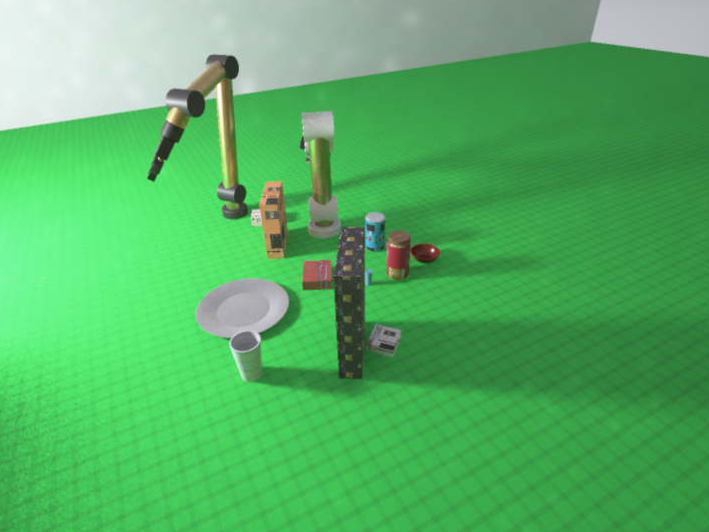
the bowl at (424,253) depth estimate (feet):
4.9
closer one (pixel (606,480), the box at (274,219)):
pixel (606,480)
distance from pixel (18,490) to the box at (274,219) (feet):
3.0
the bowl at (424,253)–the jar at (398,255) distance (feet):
0.6
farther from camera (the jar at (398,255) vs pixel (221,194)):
pixel (221,194)
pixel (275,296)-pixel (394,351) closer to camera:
pixel (394,351)
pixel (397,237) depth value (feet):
4.3
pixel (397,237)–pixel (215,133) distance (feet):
5.8
